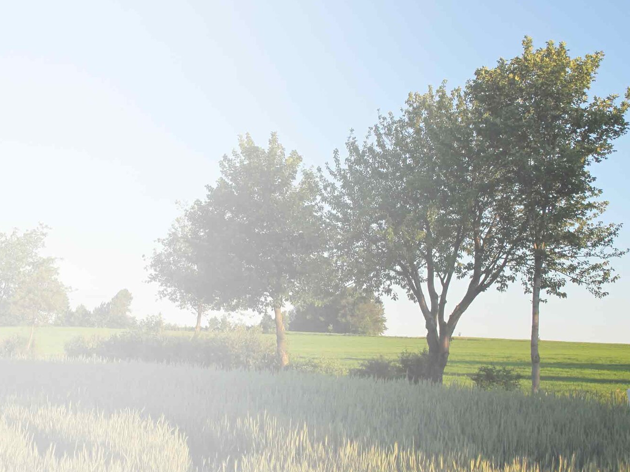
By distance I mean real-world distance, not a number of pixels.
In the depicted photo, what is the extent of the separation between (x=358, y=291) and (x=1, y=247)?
3275 centimetres

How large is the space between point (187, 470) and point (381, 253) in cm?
1785

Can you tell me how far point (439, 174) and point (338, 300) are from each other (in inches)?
315

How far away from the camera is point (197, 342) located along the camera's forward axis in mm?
30984

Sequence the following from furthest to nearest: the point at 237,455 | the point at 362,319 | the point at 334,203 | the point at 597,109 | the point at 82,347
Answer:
1. the point at 362,319
2. the point at 82,347
3. the point at 334,203
4. the point at 597,109
5. the point at 237,455

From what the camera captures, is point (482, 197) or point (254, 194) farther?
point (254, 194)

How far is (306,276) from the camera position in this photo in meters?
27.2

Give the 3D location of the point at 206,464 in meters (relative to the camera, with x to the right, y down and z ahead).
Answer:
(-1.43, 3.00, 7.04)

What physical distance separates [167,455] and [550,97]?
64.3 feet

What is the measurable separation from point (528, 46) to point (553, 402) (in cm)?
1491

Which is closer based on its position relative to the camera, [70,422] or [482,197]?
[70,422]

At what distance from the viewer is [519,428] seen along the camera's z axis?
32.5 ft

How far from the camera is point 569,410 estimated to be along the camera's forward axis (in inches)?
462

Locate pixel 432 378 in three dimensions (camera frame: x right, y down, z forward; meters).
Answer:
(4.70, 5.76, 22.38)

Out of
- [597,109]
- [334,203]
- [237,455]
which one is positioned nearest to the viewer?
[237,455]

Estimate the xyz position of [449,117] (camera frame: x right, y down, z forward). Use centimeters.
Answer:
(579, -515, 2449)

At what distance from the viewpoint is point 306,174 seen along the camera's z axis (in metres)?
29.8

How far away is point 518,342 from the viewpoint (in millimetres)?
71092

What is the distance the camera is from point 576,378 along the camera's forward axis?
31623mm

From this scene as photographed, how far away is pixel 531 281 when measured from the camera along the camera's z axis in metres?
21.6

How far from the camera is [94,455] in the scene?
6531mm

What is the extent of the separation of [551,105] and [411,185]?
19.1 ft
